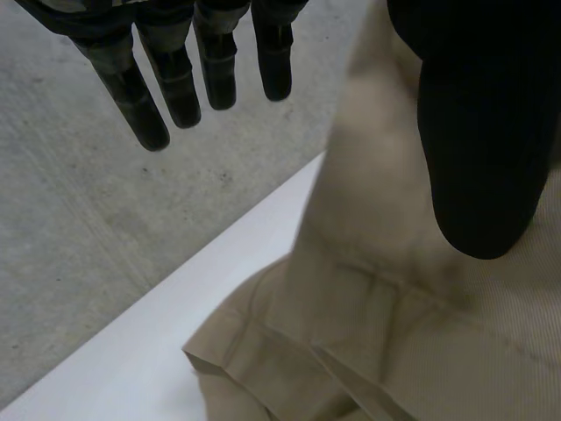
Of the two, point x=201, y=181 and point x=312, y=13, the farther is point x=312, y=13.
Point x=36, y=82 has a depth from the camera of 44.7 centimeters.
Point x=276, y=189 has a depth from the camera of 65.8 centimeters.
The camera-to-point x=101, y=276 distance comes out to 47.1 centimeters.
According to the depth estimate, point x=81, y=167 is 46.9 centimeters from the camera.
